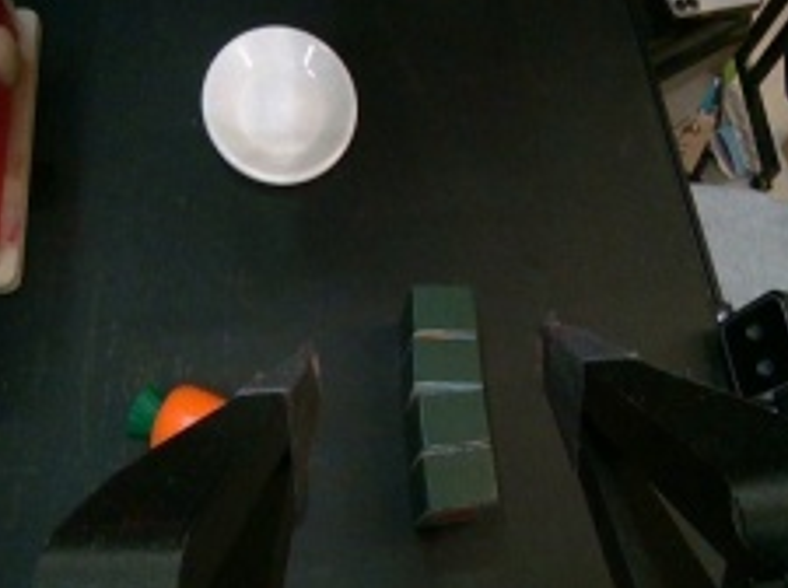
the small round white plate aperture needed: 0.095 meters.
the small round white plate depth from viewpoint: 0.361 meters.
